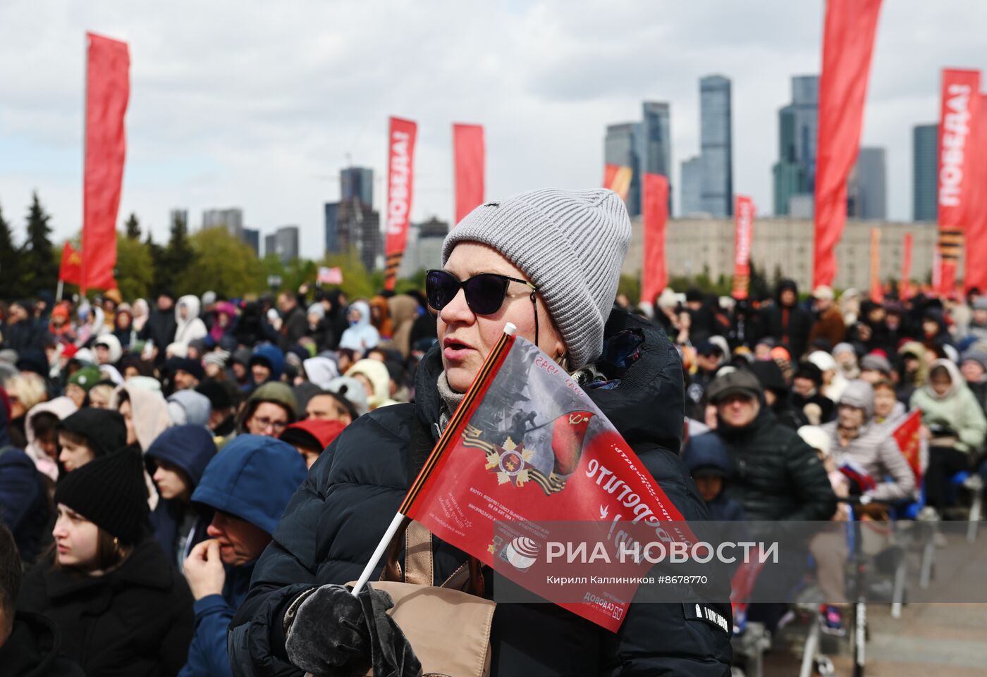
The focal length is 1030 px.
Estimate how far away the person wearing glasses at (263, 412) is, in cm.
552.0
